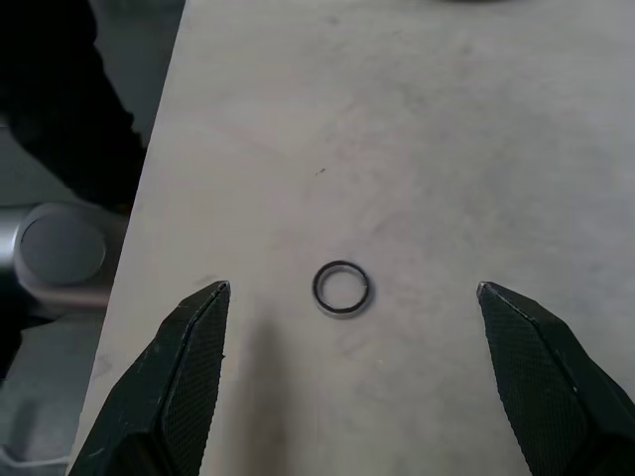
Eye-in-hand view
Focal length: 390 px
Q1. The point at (548, 399) or the point at (506, 75), farther from camera?
A1. The point at (506, 75).

Q2. From where this photo was taken, how far away is the point at (159, 337)?
A2. 7.7 cm.

Q3. what's the real distance the point at (612, 285) to the point at (548, 399)
A3. 7.5 cm.

Q4. Let me know the depth of the point at (612, 285).
A4. 12.5 cm.

Q5. From the camera's viewpoint, is the point at (444, 237) closer in than the point at (428, 407)? Yes or no?
A5. No.

Q6. Could you estimate how far the point at (319, 446) is from the camera?
A6. 10.8 cm.

Q7. Estimate the real-world distance between the point at (428, 407) and the point at (506, 75).
A7. 15.0 cm.

Q8. Kindly provide the distance between the point at (444, 237) and the point at (159, 337).
A8. 10.0 cm.

